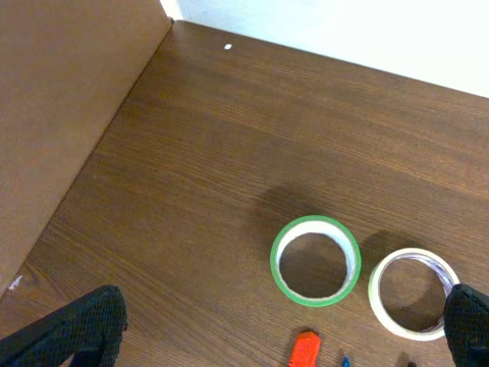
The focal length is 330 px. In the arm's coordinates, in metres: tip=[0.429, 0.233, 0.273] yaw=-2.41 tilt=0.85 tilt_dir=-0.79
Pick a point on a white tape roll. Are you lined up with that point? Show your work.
White tape roll: pixel (415, 254)
Going straight down, the gripper lands at: (301, 316)
Gap right in the image ≈ 0.125 m
Gap up in the image ≈ 0.063 m
Image right, in the arm's axes = (cos(yaw), sin(yaw)) = (cos(-2.41), sin(-2.41)) = (-0.744, -0.668)
Image up, in the arm's axes = (-sin(yaw), cos(yaw)) = (0.668, -0.744)
Move = gap right × image right + gap up × image up = 0.125 × (-0.744, -0.668) + 0.063 × (0.668, -0.744) = (-0.051, -0.130) m
Goal = tip + move = (0.429, 0.233) + (-0.051, -0.130) = (0.378, 0.103) m
Length of the move = √((-0.051)² + (-0.130)²) = 0.140 m
Lined up (within 0.02 m)? 0.140 ≥ 0.02, so no
